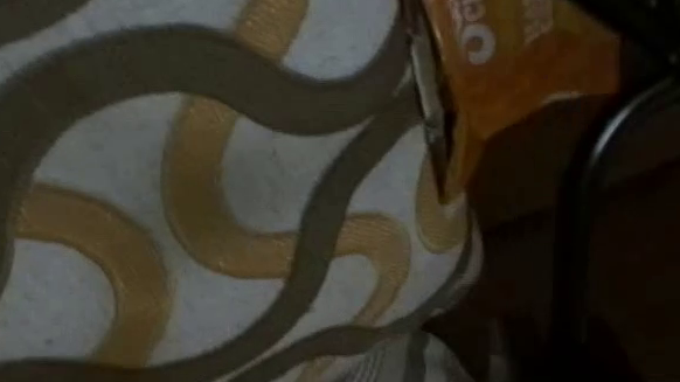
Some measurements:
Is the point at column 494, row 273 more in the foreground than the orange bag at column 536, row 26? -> no
